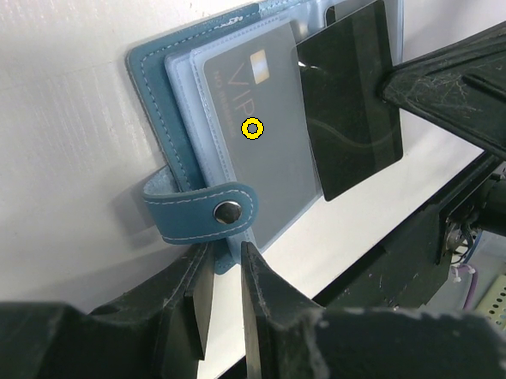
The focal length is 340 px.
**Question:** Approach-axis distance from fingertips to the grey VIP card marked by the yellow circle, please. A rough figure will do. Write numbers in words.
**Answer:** three centimetres

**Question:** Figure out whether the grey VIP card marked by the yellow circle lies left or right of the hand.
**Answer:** right

